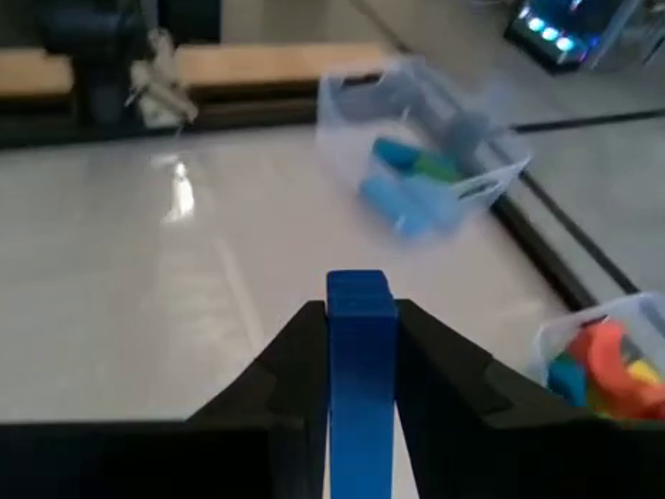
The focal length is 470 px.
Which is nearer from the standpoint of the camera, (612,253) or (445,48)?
(612,253)

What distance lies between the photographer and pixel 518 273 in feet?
1.499

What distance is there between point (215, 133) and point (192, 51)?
181 mm

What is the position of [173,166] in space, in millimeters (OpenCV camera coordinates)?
(-157, -82, 455)

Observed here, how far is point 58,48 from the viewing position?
1.243ft

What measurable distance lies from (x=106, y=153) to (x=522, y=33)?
3.050m

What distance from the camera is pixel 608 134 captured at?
7.831 feet

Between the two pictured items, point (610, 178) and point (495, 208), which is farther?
point (610, 178)

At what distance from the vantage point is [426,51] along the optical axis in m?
2.589

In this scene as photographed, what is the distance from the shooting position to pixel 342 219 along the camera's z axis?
0.454 metres

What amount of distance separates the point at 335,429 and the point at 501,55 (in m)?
3.042

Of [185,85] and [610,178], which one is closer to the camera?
[185,85]

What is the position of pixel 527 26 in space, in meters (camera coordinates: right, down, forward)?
(1.156, -1.328, 2.851)

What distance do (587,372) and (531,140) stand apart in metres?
2.084

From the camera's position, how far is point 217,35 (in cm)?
212.6

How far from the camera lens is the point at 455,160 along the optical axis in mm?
541

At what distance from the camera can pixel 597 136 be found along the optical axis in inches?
92.68
